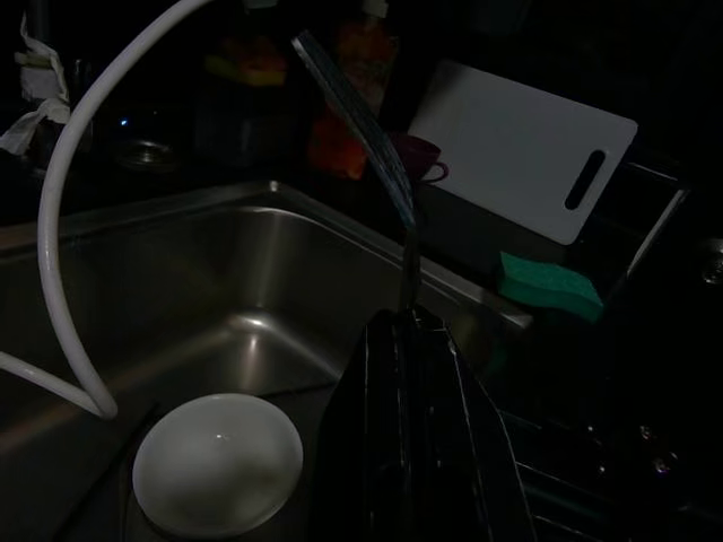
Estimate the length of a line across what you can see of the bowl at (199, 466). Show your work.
Physical span ~ 14.8 cm
Edge pixels: (133, 466), (302, 466)
Span in the image = 302 - 133 = 169 px
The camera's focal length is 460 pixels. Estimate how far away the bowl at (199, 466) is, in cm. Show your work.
Distance = focal length * physical span / span in the image = 460 * 14.8 / 169 = 40.3 cm
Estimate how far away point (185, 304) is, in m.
0.52
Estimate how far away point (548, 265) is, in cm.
53.0
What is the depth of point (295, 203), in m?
0.59
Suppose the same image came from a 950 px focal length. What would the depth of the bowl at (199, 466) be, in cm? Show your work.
Distance = focal length * physical span / span in the image = 950 * 14.8 / 169 = 83.2 cm
